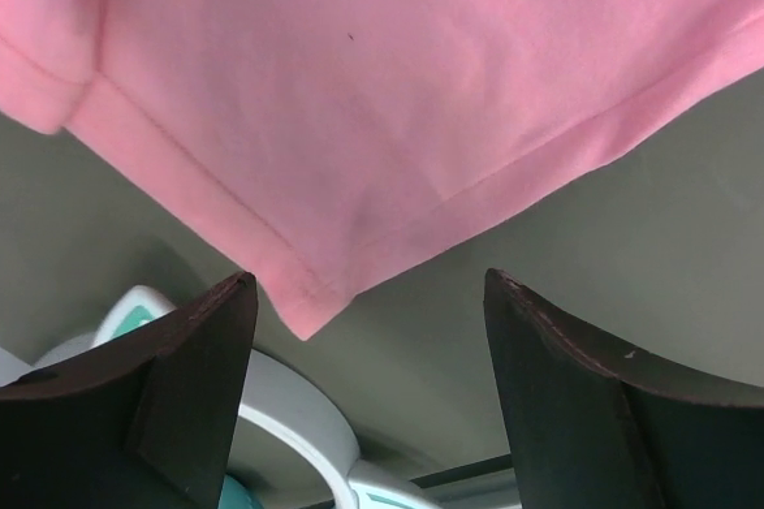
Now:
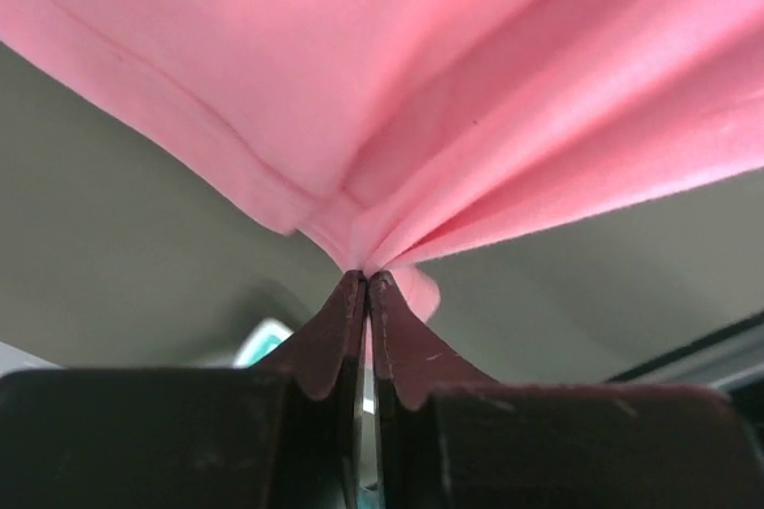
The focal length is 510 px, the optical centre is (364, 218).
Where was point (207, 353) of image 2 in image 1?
[96, 324]
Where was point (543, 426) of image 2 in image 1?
on the gripper
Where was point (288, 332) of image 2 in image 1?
[161, 309]
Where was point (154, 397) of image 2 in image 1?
on the gripper
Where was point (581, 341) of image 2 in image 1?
hidden
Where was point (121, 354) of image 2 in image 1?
[4, 309]
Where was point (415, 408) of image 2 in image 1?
on the gripper
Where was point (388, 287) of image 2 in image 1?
on the gripper
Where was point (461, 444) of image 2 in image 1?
on the gripper
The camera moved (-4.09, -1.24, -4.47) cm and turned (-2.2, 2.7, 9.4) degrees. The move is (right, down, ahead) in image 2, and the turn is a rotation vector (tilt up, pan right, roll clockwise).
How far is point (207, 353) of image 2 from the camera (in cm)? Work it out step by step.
In image 1: (96, 324)
Lens distortion: small
Corrected for the turn = (96, 324) rotated by (2.2, -2.7, -9.4) degrees = (87, 351)
Disparity in x = 87 − 207 = -120 px
Pixels from centre = 87 − 364 = -277 px
Depth = (focal length × move right − pixels from centre × move ahead) / disparity = (510 × (-4.09) − (-277) × (-4.47)) / (-120) = (-2085.9 − 1238.19) / (-120) = -3324.09 / (-120) = 27.7 cm
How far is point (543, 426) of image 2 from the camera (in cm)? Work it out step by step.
In image 1: it moves with the camera, so can't triangulate
Depth by eye ≈ 3.1 cm
